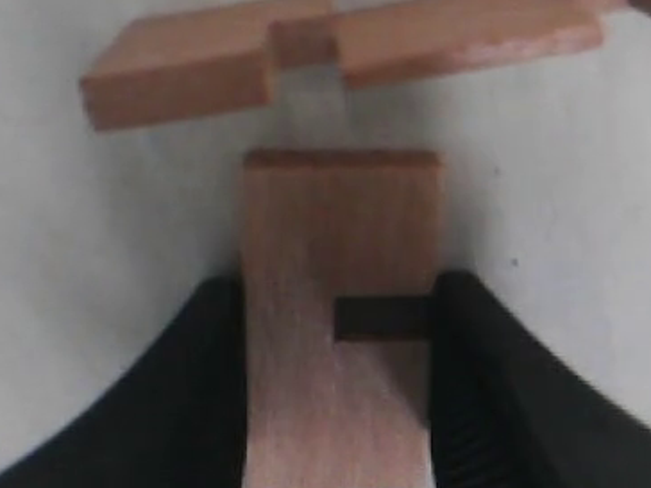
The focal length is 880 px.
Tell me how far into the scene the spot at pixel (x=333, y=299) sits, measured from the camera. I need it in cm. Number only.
11.5
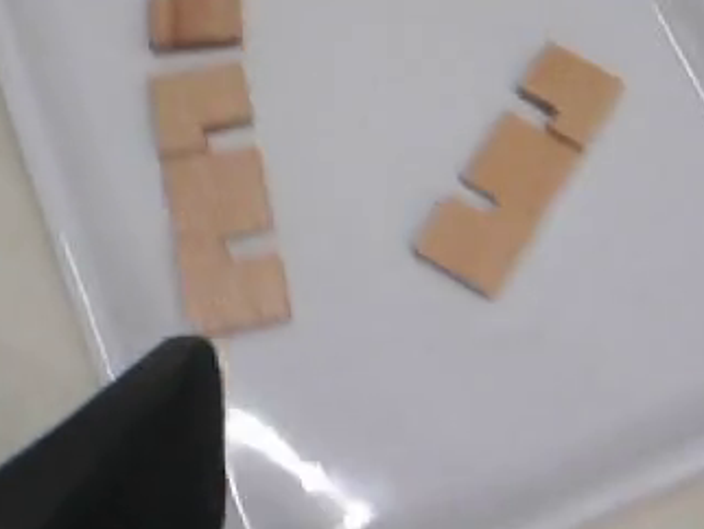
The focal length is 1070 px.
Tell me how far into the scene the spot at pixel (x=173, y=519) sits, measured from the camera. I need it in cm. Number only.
10.6
